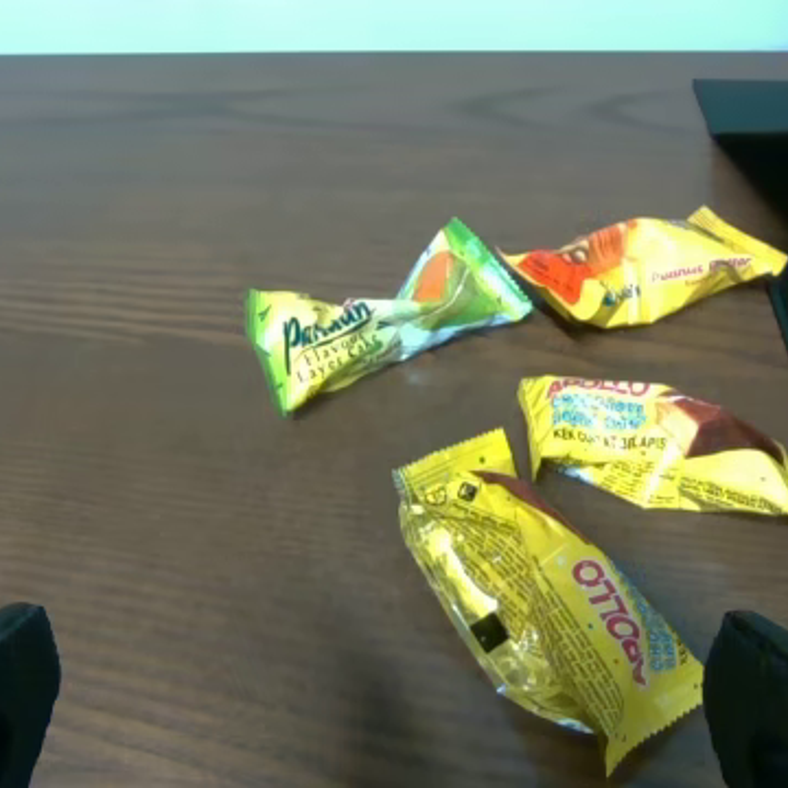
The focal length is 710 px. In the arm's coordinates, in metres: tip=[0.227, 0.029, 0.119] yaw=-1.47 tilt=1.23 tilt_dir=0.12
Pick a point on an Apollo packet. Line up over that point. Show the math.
Apollo packet: at (644, 265)
Spot straight below the gripper: below the picture
Offset right in the picture ≈ 0.113 m
Offset up in the picture ≈ 0.217 m
Picture right, in the arm's axes = (cos(yaw), sin(yaw)) = (cos(-1.47), sin(-1.47)) = (0.101, -0.995)
Picture up, in the arm's axes = (-sin(yaw), cos(yaw)) = (0.995, 0.101)
Move = offset right · picture right + offset up · picture up = 0.113 · (0.101, -0.995) + 0.217 · (0.995, 0.101) = (0.227, -0.091) m
Goal = tip + move = (0.227, 0.029) + (0.227, -0.091) = (0.454, -0.062) m
Length of the move = √(0.227² + (-0.091)²) = 0.245 m
Lined up before the move (within 0.02 m)? 0.245 ≥ 0.02, so no
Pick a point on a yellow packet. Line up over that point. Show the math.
Yellow packet: at (581, 655)
Spot straight below the gripper: below the picture
Offset right in the picture ≈ 0.054 m
Offset up in the picture ≈ 0.045 m
Picture right, in the arm's axes = (cos(yaw), sin(yaw)) = (cos(-1.47), sin(-1.47)) = (0.101, -0.995)
Picture up, in the arm's axes = (-sin(yaw), cos(yaw)) = (0.995, 0.101)
Move = offset right · picture right + offset up · picture up = 0.054 · (0.101, -0.995) + 0.045 · (0.995, 0.101) = (0.050, -0.049) m
Goal = tip + move = (0.227, 0.029) + (0.050, -0.049) = (0.277, -0.020) m
Length of the move = √(0.050² + (-0.049)²) = 0.070 m
Lined up before the move (within 0.02 m)? 0.070 ≥ 0.02, so no
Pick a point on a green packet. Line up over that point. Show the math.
Green packet: at (322, 342)
Spot straight below the gripper: below the picture
Offset right in the picture ≈ -0.026 m
Offset up in the picture ≈ 0.178 m
Picture right, in the arm's axes = (cos(yaw), sin(yaw)) = (cos(-1.47), sin(-1.47)) = (0.101, -0.995)
Picture up, in the arm's axes = (-sin(yaw), cos(yaw)) = (0.995, 0.101)
Move = offset right · picture right + offset up · picture up = -0.026 · (0.101, -0.995) + 0.178 · (0.995, 0.101) = (0.174, 0.044) m
Goal = tip + move = (0.227, 0.029) + (0.174, 0.044) = (0.401, 0.073) m
Length of the move = √(0.174² + 0.044²) = 0.179 m
Lined up before the move (within 0.02 m)? 0.179 ≥ 0.02, so no
